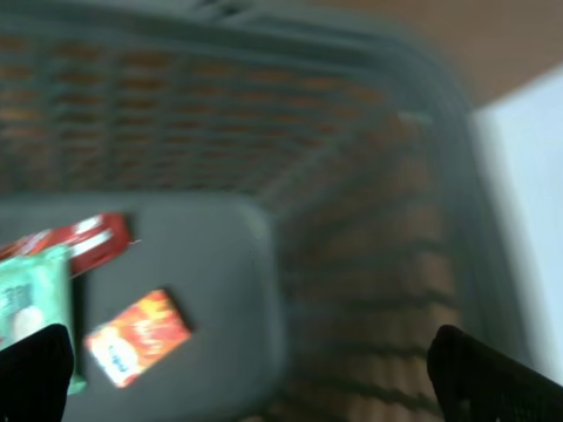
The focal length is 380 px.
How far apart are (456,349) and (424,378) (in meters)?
0.206

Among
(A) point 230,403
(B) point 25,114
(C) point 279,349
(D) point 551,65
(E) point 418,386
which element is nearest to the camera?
(B) point 25,114

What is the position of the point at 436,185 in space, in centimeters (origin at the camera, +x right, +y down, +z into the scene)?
(10.2, -1.7, 26.1)

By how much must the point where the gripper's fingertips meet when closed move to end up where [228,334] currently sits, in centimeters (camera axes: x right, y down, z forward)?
(-4.7, 9.4, 29.5)

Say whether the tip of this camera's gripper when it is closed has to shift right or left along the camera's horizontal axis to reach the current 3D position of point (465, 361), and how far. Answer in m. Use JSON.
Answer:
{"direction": "right", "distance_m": 0.047}

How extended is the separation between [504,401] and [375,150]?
0.247 metres

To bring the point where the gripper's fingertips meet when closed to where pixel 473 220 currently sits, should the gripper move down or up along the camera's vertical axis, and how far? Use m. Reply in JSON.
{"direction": "up", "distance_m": 0.028}

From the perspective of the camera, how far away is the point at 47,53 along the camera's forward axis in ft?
0.619

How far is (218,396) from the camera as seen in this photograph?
372mm

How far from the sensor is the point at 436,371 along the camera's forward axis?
9.5cm

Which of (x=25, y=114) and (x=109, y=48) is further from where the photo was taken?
(x=25, y=114)

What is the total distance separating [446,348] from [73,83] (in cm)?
22.9

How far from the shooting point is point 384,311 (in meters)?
0.299

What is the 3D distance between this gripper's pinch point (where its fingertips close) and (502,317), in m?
0.184

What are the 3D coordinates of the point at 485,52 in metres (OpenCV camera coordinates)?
(0.222, -0.174, 0.434)

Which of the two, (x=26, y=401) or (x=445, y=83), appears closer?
(x=26, y=401)

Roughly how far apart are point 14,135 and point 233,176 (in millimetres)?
193

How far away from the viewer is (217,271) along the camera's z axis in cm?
40.3

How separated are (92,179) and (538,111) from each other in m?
0.534

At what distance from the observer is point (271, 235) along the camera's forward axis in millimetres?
432

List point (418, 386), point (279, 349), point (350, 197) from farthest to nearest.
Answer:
point (279, 349), point (350, 197), point (418, 386)

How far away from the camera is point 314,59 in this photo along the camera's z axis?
24.2 cm

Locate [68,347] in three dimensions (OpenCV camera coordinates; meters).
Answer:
(-0.054, 0.035, 0.092)

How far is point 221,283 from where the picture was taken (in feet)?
1.314

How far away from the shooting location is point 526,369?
2.86 inches

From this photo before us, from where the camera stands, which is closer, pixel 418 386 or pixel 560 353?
pixel 418 386

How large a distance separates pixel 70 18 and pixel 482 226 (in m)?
0.248
